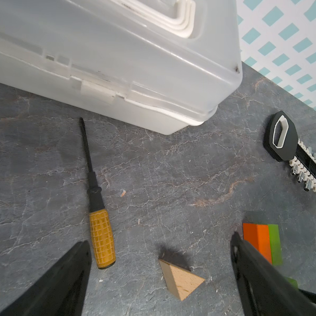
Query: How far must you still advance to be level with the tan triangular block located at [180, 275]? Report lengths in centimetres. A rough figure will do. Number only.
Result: 6
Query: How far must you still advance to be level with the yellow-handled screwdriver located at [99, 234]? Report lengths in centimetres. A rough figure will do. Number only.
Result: 7
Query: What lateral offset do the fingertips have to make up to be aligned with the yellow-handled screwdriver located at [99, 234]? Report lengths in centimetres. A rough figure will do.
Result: left: 6
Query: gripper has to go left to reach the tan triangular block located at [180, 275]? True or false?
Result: false
